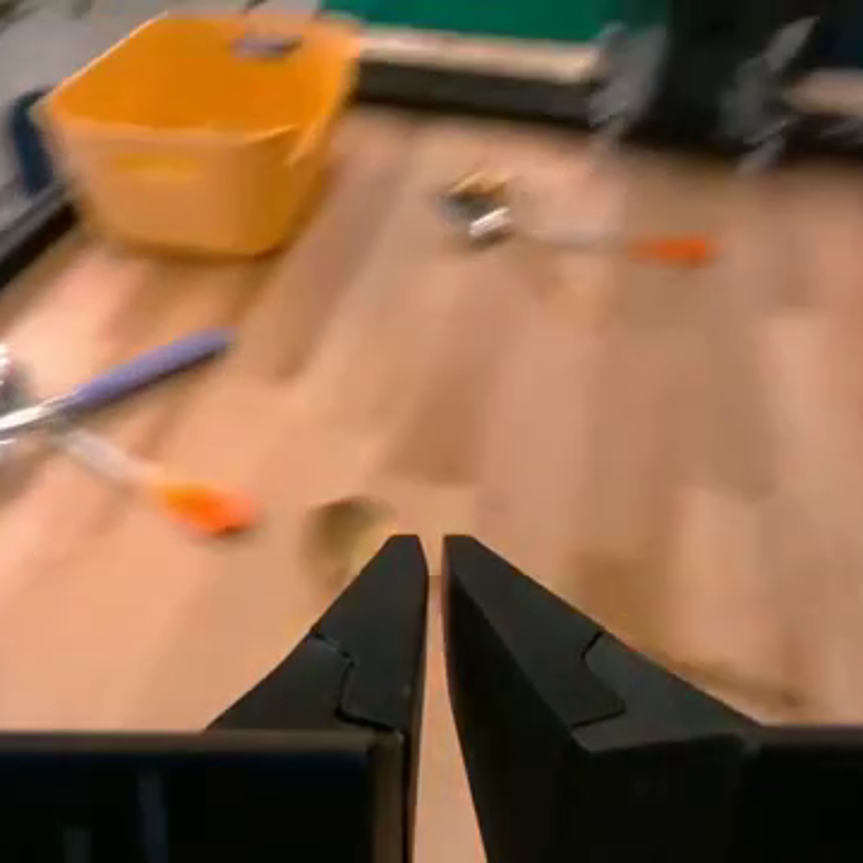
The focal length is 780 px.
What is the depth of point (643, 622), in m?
0.280
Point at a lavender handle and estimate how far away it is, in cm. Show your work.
Location: (164, 360)
Endpoints: (59, 409), (229, 332)
Apparent span = sqrt((229 - 59)^2 + (409 - 332)^2) = 187 px
Physical span ≈ 9.0 cm
Depth = focal length * physical span / apparent span = 780 * 9.0 / 187 = 37.5 cm
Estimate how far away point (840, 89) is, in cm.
60.6
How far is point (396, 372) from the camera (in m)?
0.383
